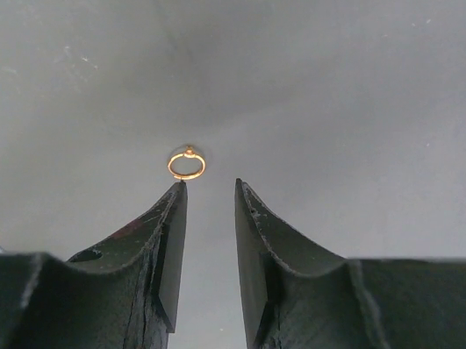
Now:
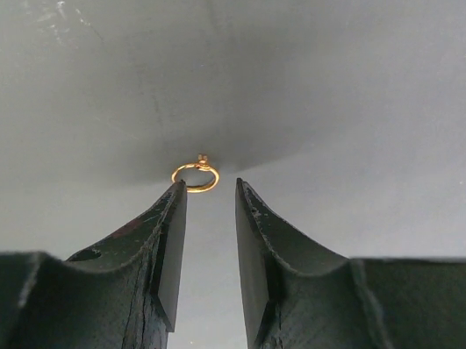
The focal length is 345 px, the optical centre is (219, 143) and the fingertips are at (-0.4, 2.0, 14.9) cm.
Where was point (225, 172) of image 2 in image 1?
[210, 160]
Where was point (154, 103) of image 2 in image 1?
[143, 108]
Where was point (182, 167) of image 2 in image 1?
[174, 158]
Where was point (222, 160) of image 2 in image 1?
[206, 149]
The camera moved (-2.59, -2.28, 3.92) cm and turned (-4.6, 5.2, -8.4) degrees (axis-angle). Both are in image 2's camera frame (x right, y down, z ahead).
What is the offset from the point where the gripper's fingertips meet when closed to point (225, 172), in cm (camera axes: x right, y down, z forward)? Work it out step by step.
Same point in image 1: (210, 160)
Lens distortion: small
Without the rotation = (210, 160) rotated by (4.6, -5.2, 8.4) degrees = (178, 129)
Disparity in x = 178 − 225 = -47 px
Pixels from centre = 178 − 219 = -41 px
Depth = (focal length × move right − pixels from centre × move ahead) / disparity = (345 × (-2.59) − (-41) × 3.92) / (-47) = (-893.55 − (-160.72)) / (-47) = -732.83 / (-47) = 15.6 cm
Right of the camera = (x − centre x) × depth / focal length = (225 − 219) × 15.6 / 345 = 0.3 cm
Down from the camera = (y − centre y) × depth / focal length = (172 − 143) × 15.6 / 345 = 1.3 cm
Offset = (right, down, depth) − fingertips = (0.3, 1.3, 15.6) − (-0.4, 2.0, 14.9) = (0.7, -0.7, 0.7) cm
Between the fingers? maybe
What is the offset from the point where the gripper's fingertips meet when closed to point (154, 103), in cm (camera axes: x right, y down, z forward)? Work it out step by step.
Same point in image 1: (143, 108)
Lens distortion: small
Without the rotation = (143, 108) rotated by (4.6, -5.2, 8.4) degrees = (117, 65)
Disparity in y = 65 − 103 = -38 px
Pixels from centre = 65 − 143 = -78 px
Depth = (focal length × move down − pixels from centre × move ahead) / disparity = (345 × (-2.28) − (-78) × 3.92) / (-38) = (-786.6 − (-305.76)) / (-38) = -480.84 / (-38) = 12.7 cm
Right of the camera = (x − centre x) × depth / focal length = (154 − 219) × 12.7 / 345 = -2.4 cm
Down from the camera = (y − centre y) × depth / focal length = (103 − 143) × 12.7 / 345 = -1.5 cm
Offset = (right, down, depth) − fingertips = (-2.4, -1.5, 12.7) − (-0.4, 2.0, 14.9) = (-2.0, -3.5, -2.2) cm
Between the fingers? no
